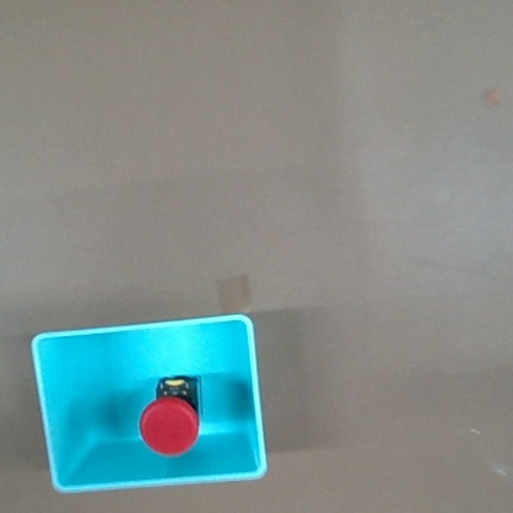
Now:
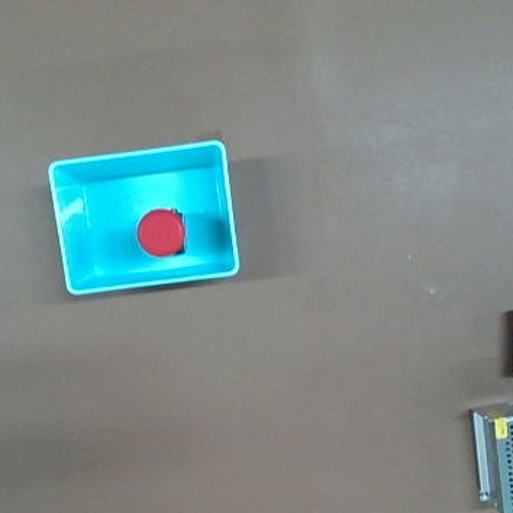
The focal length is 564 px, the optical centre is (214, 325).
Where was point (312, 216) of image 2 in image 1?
[356, 380]
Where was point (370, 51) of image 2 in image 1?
[434, 183]
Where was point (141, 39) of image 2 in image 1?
[151, 165]
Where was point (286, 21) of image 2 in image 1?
[330, 145]
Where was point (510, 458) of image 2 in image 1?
out of view
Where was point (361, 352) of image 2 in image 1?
out of view
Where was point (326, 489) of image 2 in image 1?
out of view
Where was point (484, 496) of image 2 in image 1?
out of view
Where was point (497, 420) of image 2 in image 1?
out of view
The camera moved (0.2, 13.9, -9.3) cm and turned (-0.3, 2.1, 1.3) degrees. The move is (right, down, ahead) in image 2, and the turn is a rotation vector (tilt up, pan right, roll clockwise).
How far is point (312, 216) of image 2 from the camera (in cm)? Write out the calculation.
Match in image 1: (356, 380)
Lens distortion: small
Corrected for the turn = (356, 380) rotated by (0.3, -2.1, -1.3) degrees = (335, 374)
Disparity in y = 374 − 216 = 158 px
Pixels from centre = 374 − 325 = 49 px
Depth = (focal length × move down − pixels from centre × move ahead) / disparity = (564 × 13.9 − 49 × (-9.3)) / 158 = (7839.6 − (-455.7)) / 158 = 8295.3 / 158 = 52.5 cm
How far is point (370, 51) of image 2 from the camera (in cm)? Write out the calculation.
Match in image 1: (434, 183)
Lens distortion: small
Corrected for the turn = (434, 183) rotated by (0.3, -2.1, -1.3) degrees = (408, 177)
Disparity in y = 177 − 51 = 126 px
Pixels from centre = 177 − 325 = -148 px
Depth = (focal length × move down − pixels from centre × move ahead) / disparity = (564 × 13.9 − (-148) × (-9.3)) / 126 = (7839.6 − 1376.4) / 126 = 6463.2 / 126 = 51.3 cm
